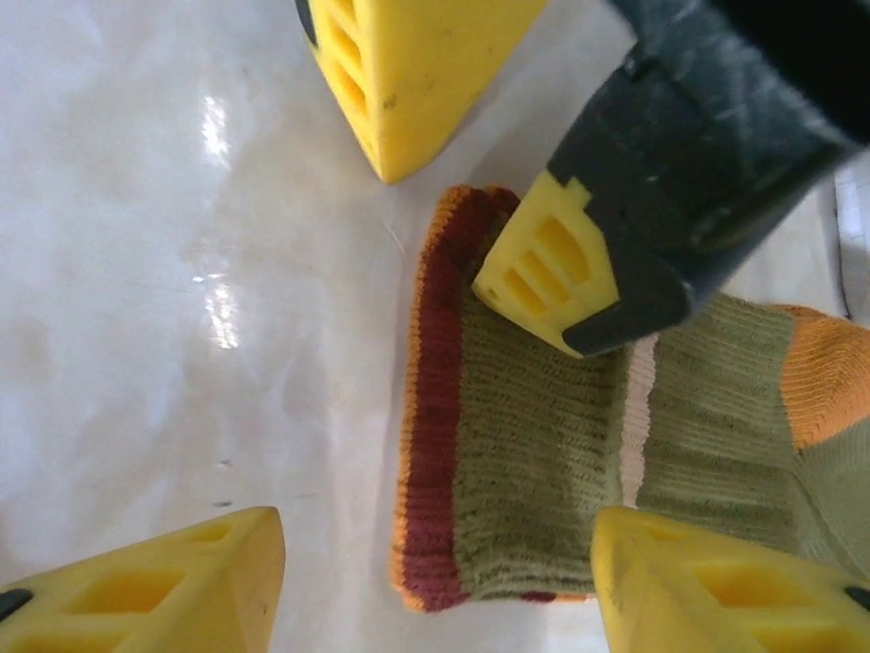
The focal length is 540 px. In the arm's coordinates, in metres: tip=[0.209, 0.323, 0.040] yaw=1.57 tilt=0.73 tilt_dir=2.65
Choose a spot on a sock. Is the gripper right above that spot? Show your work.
Sock: at (702, 425)
Where the gripper would land: (406, 519)
Gap right in the picture ≈ 0.087 m
Gap up in the picture ≈ 0.018 m
Picture right, in the arm's axes = (cos(yaw), sin(yaw)) = (cos(1.57), sin(1.57)) = (0.001, 1.000)
Picture up, in the arm's axes = (-sin(yaw), cos(yaw)) = (-1.000, 0.001)
Move = gap right × picture right + gap up × picture up = 0.087 × (0.001, 1.000) + 0.018 × (-1.000, 0.001) = (-0.018, 0.087) m
New position = tip + move = (0.209, 0.323) + (-0.018, 0.087) = (0.191, 0.410) m
Length of the move = √((-0.018)² + 0.087²) = 0.089 m
Lined up (within 0.02 m)? 0.089 ≥ 0.02, so no
